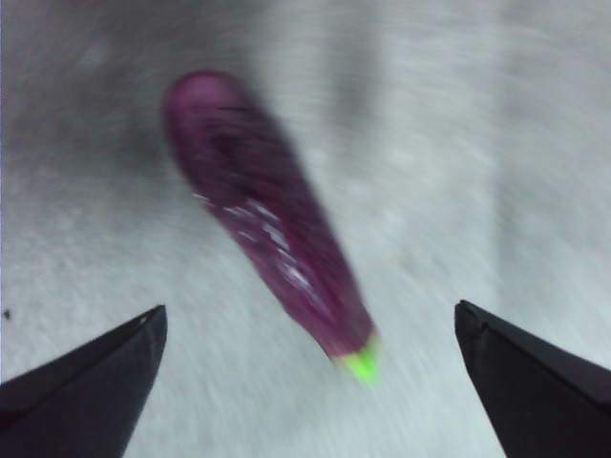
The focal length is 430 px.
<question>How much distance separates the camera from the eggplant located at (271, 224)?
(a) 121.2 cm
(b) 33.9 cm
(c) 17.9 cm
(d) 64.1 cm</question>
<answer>c</answer>
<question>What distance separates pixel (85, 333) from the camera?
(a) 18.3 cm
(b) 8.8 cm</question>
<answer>a</answer>
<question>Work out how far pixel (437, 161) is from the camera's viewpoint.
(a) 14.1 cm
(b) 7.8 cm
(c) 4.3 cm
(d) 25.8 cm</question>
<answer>d</answer>
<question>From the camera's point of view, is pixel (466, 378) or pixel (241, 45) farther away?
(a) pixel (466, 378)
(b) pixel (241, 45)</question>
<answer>a</answer>
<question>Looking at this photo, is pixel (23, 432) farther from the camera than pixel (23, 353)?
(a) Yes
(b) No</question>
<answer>b</answer>
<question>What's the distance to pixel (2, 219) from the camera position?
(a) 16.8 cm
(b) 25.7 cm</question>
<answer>a</answer>
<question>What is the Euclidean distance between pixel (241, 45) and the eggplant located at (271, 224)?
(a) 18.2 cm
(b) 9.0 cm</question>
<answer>b</answer>
